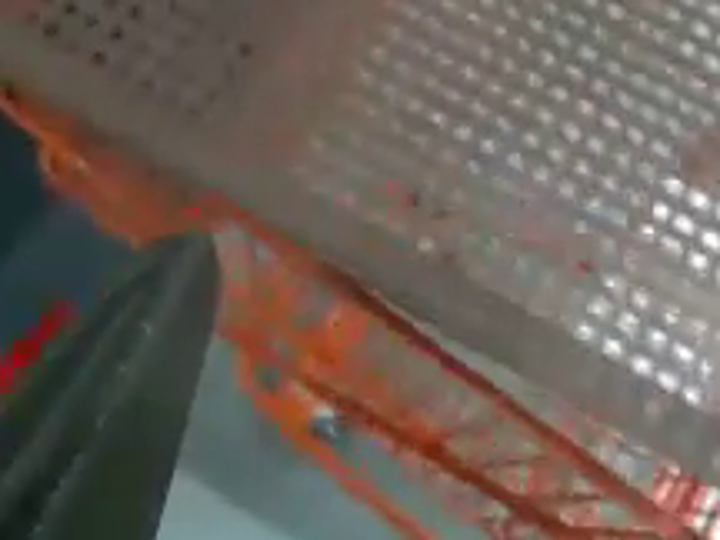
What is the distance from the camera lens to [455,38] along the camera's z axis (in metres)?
0.387

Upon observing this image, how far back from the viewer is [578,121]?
0.369 m

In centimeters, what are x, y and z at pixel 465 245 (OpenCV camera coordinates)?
(3.5, -0.8, 36.0)

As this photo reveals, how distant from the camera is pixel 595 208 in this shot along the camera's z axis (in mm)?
357

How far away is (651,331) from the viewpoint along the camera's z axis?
339mm

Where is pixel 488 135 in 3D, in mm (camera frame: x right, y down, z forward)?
(44, -46, 372)

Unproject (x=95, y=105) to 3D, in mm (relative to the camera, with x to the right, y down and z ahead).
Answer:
(-67, -43, 303)

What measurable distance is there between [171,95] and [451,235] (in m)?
0.109

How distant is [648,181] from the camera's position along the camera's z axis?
0.358 meters

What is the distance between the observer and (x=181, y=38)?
39.9cm

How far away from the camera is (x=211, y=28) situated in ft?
1.310

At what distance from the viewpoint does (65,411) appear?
0.311 ft

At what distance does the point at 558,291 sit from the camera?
1.144ft
